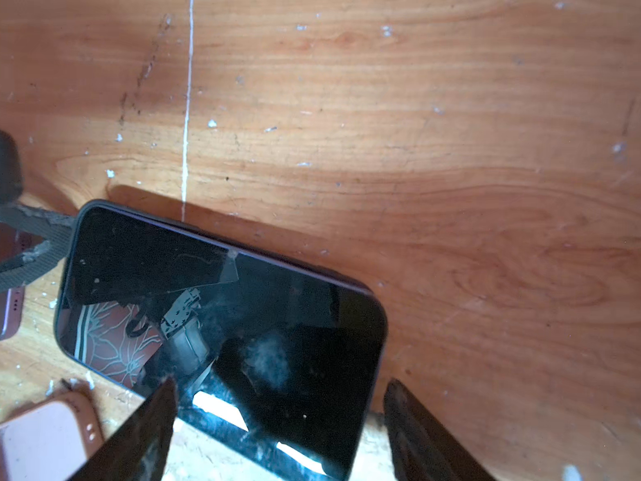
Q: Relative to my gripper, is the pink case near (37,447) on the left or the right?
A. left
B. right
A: A.
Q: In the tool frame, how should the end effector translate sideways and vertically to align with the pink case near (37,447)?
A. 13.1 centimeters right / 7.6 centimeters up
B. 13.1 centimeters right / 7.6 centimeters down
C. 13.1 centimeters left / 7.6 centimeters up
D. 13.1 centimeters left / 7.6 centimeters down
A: D.
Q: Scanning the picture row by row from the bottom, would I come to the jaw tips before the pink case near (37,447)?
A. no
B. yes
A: A.
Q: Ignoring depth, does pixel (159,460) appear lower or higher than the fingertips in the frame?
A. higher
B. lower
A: B.
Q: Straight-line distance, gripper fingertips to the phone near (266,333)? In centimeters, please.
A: 2.1 centimeters
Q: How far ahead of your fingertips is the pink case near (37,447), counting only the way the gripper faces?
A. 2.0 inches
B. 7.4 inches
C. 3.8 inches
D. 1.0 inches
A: D.
